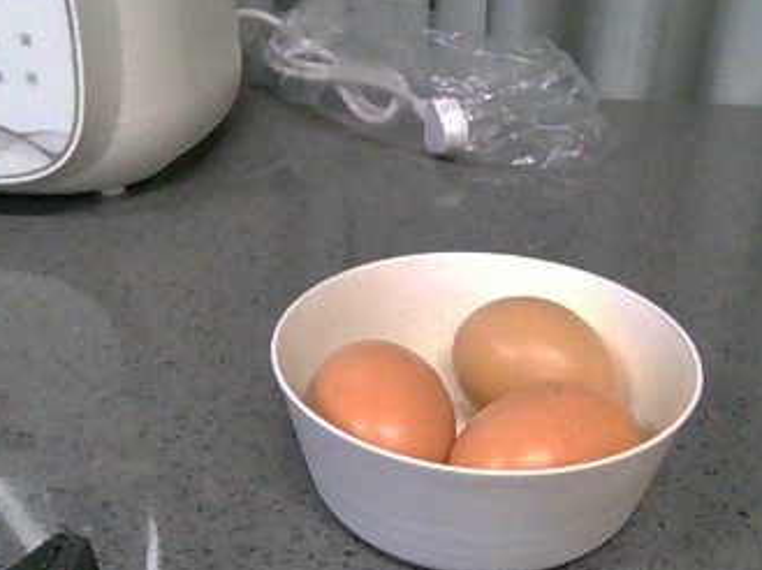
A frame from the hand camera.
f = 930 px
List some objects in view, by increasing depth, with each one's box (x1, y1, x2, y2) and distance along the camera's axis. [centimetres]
brown egg: [449, 385, 646, 470], 23.7 cm
brown egg: [303, 341, 456, 461], 24.8 cm
brown egg: [452, 297, 616, 408], 28.1 cm
white power cord: [239, 9, 468, 155], 60.5 cm

